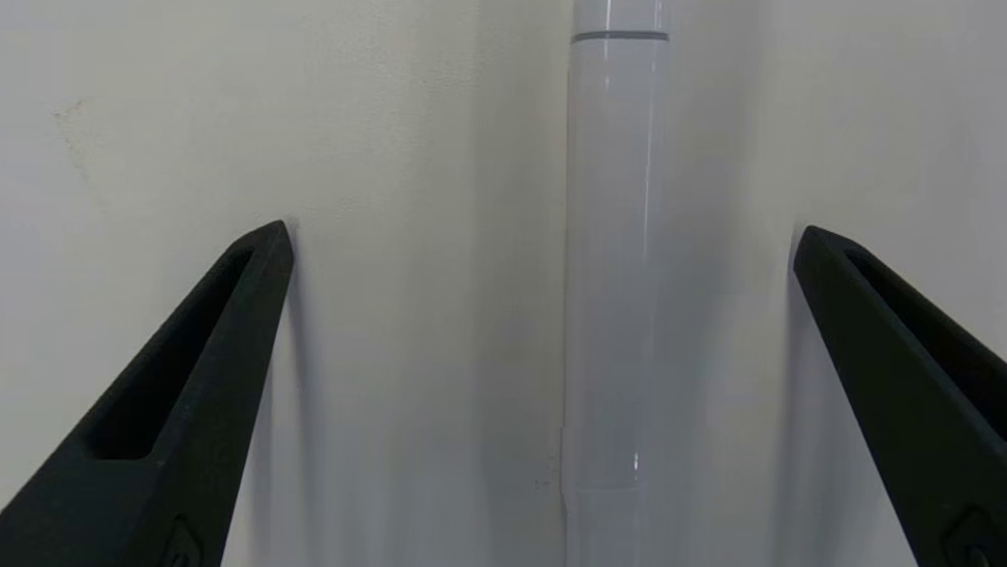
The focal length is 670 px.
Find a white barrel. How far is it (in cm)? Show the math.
Position in the image: (612, 311)
Opposite edges: (566, 260), (654, 264)
Size in the image = √((654 − 566)² + (264 − 260)²) = 88 px
Actual size ≈ 1.7 cm
Distance from the camera = focal length × actual size ÷ size in the image = 670 × 1.7 ÷ 88 = 12.9 cm
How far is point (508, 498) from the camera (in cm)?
14.4
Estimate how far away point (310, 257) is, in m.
0.13
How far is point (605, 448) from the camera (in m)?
0.13
